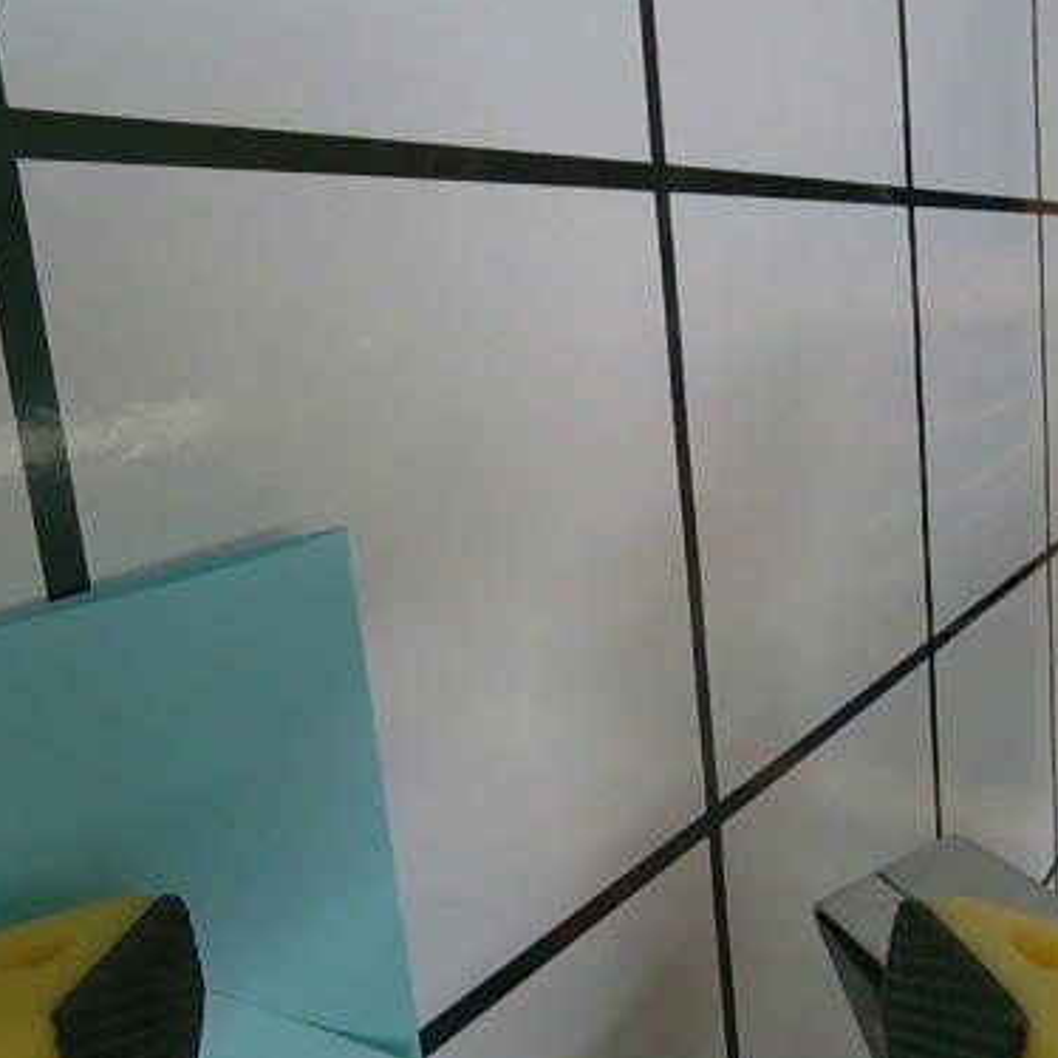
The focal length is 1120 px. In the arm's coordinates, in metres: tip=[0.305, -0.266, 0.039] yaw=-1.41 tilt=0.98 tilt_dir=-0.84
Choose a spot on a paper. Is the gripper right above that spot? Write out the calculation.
Paper: pixel (80, 736)
Where the gripper would land: (291, 876)
Gap right in the image ≈ -0.024 m
Gap up in the image ≈ 0.017 m
Image right, in the arm's axes = (cos(yaw), sin(yaw)) = (cos(-1.41), sin(-1.41)) = (0.160, -0.987)
Image up, in the arm's axes = (-sin(yaw), cos(yaw)) = (0.987, 0.160)
Move = gap right · image right + gap up · image up = -0.024 · (0.160, -0.987) + 0.017 · (0.987, 0.160) = (0.013, 0.026) m
Target = tip + move = (0.305, -0.266) + (0.013, 0.026) = (0.318, -0.240) m
Distance to move = √(0.013² + 0.026²) = 0.029 m
Lined up (within 0.02 m)? 0.029 ≥ 0.02, so no
